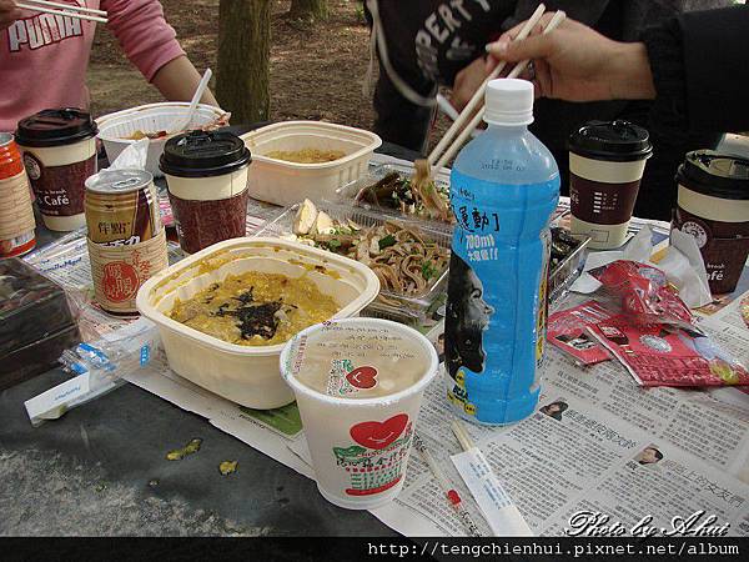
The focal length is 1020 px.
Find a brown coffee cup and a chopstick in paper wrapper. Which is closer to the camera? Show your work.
Brown coffee cup: at (606, 179), depth ≈ 90.2 cm
Chopstick in paper wrapper: at (487, 488), depth ≈ 64.8 cm
Depths: 64.8 < 90.2
Closer: chopstick in paper wrapper
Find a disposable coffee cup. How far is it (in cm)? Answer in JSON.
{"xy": [358, 404], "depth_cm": 59.6}
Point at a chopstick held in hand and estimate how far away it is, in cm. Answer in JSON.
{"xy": [481, 111], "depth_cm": 86.5}
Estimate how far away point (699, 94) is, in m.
0.835
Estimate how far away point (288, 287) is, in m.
0.801
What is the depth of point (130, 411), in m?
0.718
